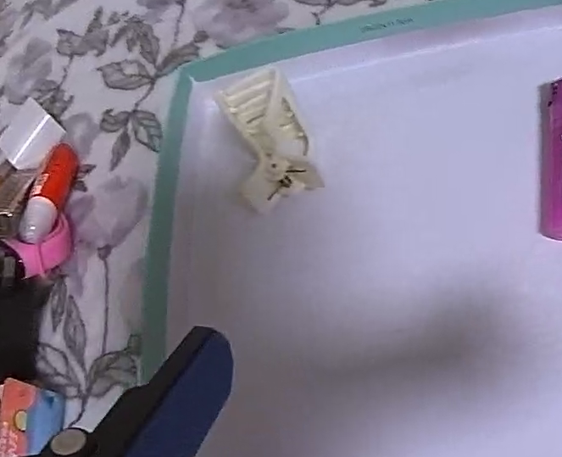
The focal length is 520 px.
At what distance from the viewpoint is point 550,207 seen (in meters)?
0.188

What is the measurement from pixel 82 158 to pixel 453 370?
25.6 cm

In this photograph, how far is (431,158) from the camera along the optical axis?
225mm

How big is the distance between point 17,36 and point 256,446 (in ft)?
1.483

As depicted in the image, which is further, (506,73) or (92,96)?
(92,96)

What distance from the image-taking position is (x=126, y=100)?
0.330 meters

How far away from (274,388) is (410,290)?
69 mm

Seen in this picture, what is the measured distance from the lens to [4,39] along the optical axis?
465 mm

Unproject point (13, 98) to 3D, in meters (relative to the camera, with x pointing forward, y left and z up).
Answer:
(0.392, 0.235, 0.098)

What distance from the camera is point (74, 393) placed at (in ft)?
0.819

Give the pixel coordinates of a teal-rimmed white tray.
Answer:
(164, 175)

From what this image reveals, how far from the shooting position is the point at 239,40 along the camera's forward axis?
1.027 feet

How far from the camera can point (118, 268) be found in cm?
27.0

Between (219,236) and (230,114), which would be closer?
(230,114)

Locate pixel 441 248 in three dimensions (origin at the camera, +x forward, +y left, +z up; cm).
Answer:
(20.5, -6.5, -0.8)

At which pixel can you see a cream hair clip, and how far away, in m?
[269, 137], 0.207 m

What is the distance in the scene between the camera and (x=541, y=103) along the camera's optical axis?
0.215m

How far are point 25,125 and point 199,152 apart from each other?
146mm
